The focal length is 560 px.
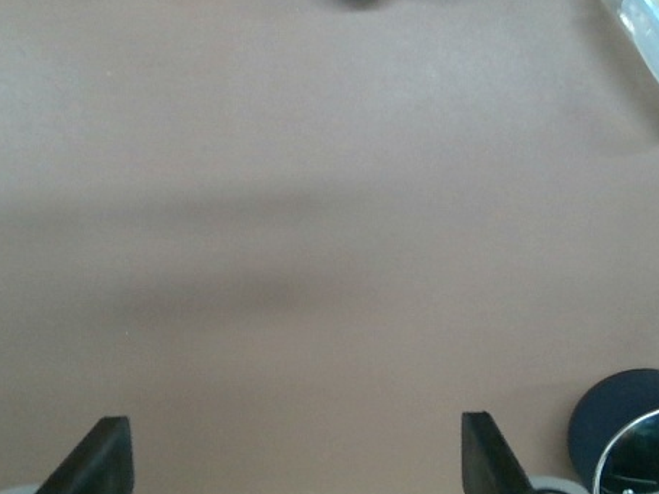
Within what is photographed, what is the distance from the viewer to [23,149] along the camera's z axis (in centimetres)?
58.6

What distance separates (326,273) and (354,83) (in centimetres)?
19.7

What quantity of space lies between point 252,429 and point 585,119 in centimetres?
48.3

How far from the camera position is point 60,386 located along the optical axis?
0.644 meters

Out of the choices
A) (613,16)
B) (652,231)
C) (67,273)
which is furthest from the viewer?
(67,273)

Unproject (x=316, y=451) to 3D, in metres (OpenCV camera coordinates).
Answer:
(-0.014, 0.229, 0.641)

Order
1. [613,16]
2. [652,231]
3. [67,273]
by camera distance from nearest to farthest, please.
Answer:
[613,16] → [652,231] → [67,273]

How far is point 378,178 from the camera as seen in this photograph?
56.9 centimetres

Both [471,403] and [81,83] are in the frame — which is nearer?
[81,83]

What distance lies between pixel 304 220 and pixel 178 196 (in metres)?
0.134

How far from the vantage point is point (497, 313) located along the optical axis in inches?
23.33

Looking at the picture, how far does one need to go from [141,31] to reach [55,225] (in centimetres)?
22.5

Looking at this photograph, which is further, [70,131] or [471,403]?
[471,403]

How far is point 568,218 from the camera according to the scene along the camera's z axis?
56.5 centimetres

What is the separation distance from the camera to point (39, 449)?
66.4cm

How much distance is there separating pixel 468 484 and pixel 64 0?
59.0cm

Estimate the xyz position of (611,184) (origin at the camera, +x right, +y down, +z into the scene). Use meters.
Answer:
(0.284, -0.063, 0.555)

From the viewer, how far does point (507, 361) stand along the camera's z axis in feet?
1.981

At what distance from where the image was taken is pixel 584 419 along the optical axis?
0.583 metres

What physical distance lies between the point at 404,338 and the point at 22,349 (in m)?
0.427

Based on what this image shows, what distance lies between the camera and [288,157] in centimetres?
57.0

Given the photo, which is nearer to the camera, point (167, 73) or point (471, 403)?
point (167, 73)

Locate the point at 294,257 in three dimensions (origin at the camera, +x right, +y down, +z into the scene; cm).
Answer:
(-3.6, 1.0, 59.3)
